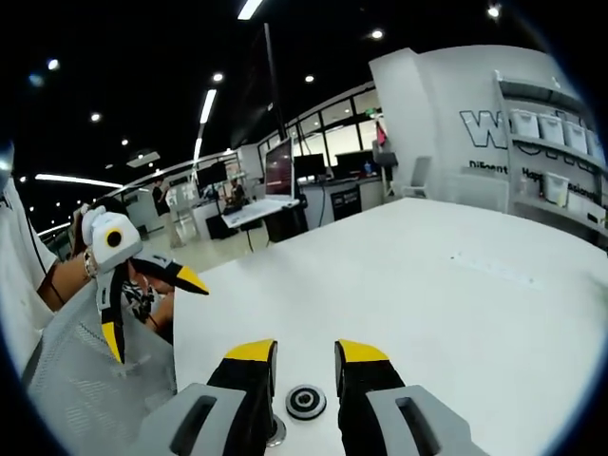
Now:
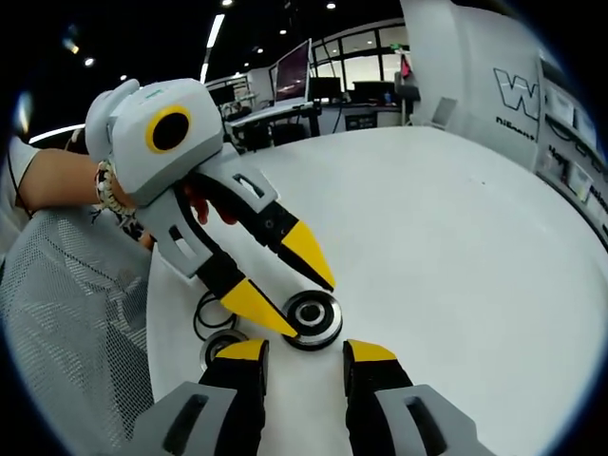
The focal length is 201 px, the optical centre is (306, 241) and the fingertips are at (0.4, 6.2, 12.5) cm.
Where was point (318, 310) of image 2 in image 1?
[309, 397]
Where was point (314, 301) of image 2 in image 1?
[307, 392]
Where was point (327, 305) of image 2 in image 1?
[315, 394]
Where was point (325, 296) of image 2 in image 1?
[314, 388]
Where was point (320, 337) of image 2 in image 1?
[312, 412]
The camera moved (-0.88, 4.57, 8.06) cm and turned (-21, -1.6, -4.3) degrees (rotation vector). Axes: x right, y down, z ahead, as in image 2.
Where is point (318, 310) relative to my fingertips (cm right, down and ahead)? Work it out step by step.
In image 1: (309, 397)
Lens distortion: too large to triangulate
Depth by eye ~ 13.1 cm
Right of the camera = (x - centre x) * depth / focal length = (318 - 306) * 13.1 / 201 = 0.8 cm
Down from the camera = (y - centre y) * depth / focal length = (310 - 241) * 13.1 / 201 = 4.5 cm
From the fingertips = (right, down, depth) - fingertips = (0.8, 4.5, 13.1) - (0.4, 6.2, 12.5) = (0.4, -1.7, 0.6) cm
If I closed now, would that point be between the fingertips? maybe
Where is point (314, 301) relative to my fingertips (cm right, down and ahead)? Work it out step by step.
In image 1: (307, 392)
Lens distortion: too large to triangulate
Depth by eye ~ 13.7 cm
Right of the camera = (x - centre x) * depth / focal length = (314 - 306) * 13.7 / 201 = 0.5 cm
Down from the camera = (y - centre y) * depth / focal length = (301 - 241) * 13.7 / 201 = 4.1 cm
From the fingertips = (right, down, depth) - fingertips = (0.5, 4.1, 13.7) - (0.4, 6.2, 12.5) = (0.1, -2.1, 1.2) cm
If I closed now, would that point be between the fingertips? no
